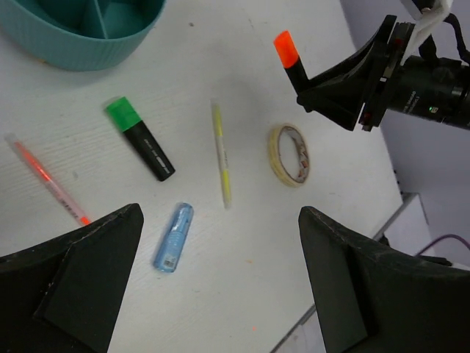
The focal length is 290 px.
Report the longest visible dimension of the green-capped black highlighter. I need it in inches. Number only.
4.0
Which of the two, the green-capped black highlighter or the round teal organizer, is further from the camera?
green-capped black highlighter
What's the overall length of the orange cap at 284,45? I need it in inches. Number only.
1.4
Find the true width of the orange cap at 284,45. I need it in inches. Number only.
0.8
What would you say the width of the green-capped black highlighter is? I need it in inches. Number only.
1.0
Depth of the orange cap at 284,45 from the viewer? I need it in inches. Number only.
12.4
